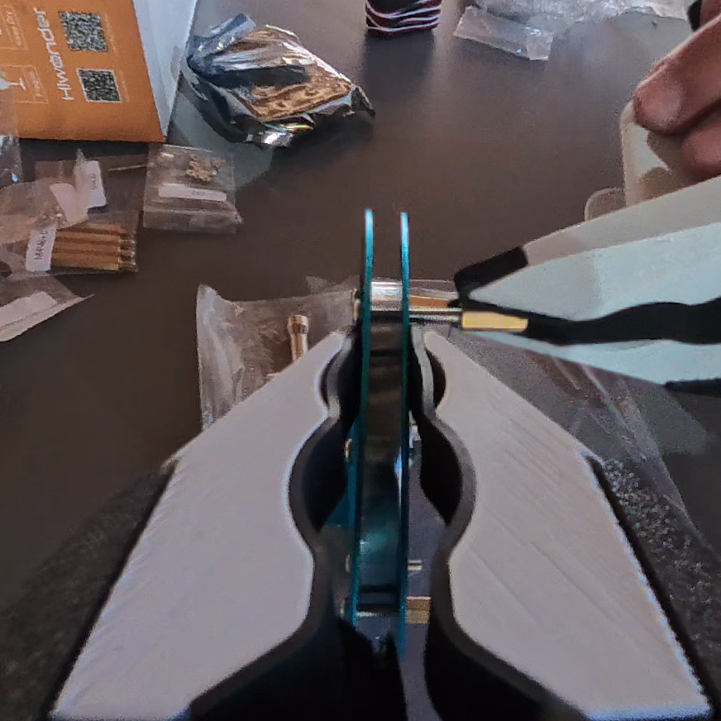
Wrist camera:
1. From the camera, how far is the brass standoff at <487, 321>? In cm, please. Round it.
15 centimeters.
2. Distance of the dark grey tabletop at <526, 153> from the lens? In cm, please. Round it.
37 centimeters.
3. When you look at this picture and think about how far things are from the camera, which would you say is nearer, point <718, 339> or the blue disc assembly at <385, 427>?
The blue disc assembly at <385, 427>.
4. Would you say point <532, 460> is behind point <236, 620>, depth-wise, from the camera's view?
Yep.
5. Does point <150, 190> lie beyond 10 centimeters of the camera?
Yep.
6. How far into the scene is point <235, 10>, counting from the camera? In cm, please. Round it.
44 centimeters.
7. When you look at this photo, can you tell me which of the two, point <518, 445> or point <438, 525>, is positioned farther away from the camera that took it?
Point <438, 525>.
